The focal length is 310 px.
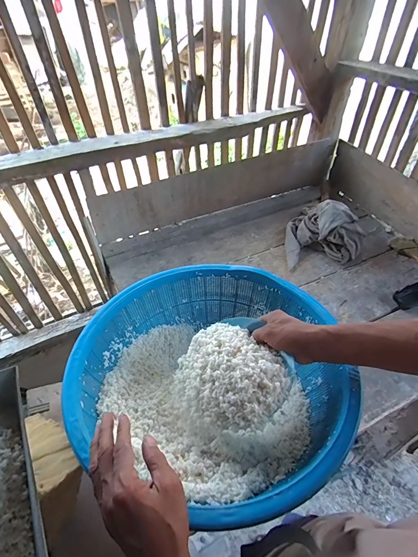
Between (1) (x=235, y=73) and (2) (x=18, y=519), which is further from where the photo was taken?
(1) (x=235, y=73)

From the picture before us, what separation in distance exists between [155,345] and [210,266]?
0.20 meters

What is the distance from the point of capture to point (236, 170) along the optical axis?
1.04 meters

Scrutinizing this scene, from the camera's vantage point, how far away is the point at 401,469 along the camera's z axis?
3.961 ft

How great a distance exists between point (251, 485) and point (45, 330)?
1.05 meters

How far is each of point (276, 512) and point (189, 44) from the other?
3.323 feet

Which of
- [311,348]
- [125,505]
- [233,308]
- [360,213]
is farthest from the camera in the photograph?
[360,213]

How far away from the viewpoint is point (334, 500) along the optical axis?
116.8cm

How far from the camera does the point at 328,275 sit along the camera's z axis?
33.49 inches

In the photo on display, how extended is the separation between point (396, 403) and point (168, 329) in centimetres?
45.9

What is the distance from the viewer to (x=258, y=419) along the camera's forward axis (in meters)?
0.41

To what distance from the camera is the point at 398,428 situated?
1108mm

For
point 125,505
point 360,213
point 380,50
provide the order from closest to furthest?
point 125,505 < point 380,50 < point 360,213

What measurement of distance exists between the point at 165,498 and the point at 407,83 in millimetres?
1027

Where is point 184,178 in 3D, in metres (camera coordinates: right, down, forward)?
(-0.076, -0.312, 0.966)

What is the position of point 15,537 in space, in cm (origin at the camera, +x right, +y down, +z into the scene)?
(-18.4, 24.5, 29.3)

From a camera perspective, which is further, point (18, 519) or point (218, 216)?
point (218, 216)

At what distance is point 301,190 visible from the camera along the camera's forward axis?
1190 millimetres

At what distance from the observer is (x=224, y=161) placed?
1.10 meters

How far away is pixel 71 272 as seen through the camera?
3.697ft

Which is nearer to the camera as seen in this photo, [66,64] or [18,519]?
[18,519]

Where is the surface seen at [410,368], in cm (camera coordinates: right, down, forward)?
(25.3, 11.4, 39.0)

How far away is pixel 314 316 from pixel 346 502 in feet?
3.42
